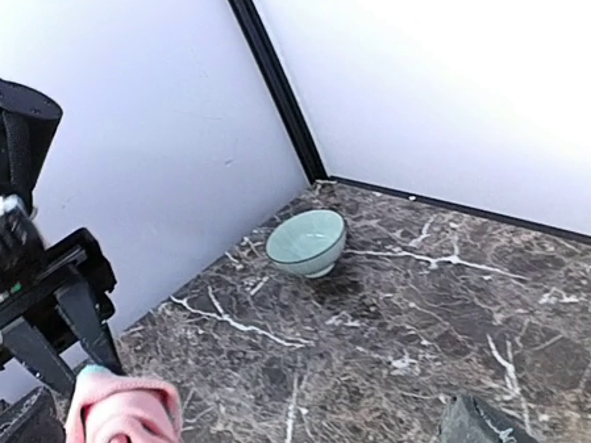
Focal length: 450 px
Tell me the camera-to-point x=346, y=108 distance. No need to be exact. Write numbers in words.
Seventy-two centimetres

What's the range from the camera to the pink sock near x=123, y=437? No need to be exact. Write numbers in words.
Fifteen centimetres

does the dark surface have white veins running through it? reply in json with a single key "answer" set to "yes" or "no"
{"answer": "yes"}

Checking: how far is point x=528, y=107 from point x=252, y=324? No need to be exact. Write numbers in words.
Forty-four centimetres

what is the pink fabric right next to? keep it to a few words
the black gripper

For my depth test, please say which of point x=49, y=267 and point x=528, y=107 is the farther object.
Point x=528, y=107

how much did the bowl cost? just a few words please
can't tell from the photo

